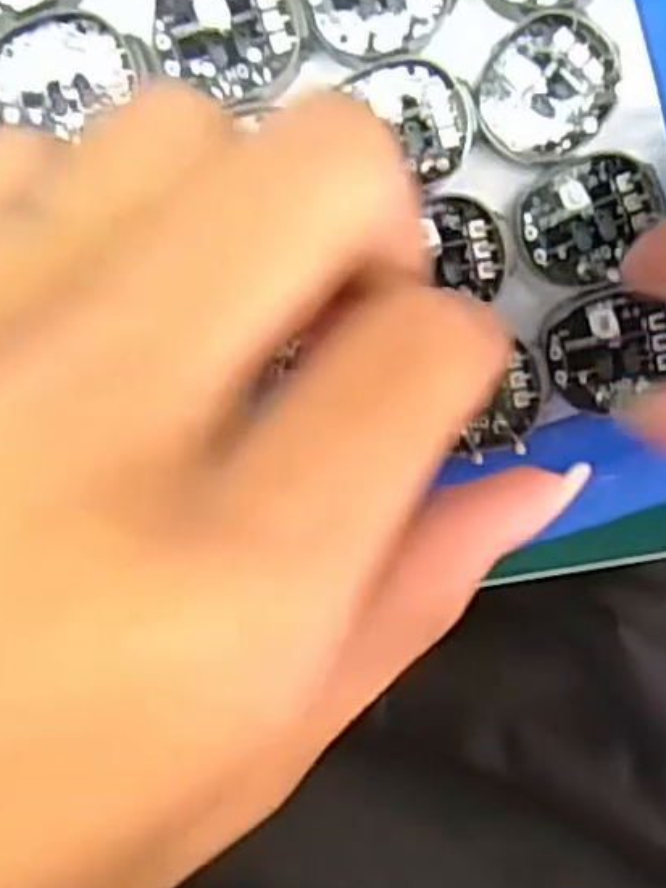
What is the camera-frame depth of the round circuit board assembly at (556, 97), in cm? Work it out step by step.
Edges: (548, 12), (547, 163)
Physical size across the view ≈ 3.0 cm
Size in the image = sqrt((548 - 547)^2 + (163 - 12)^2) = 151 px
Focal length ≈ 1000 px
Depth = focal length * physical size / size in the image = 1000 * 3.0 / 151 = 19.9 cm
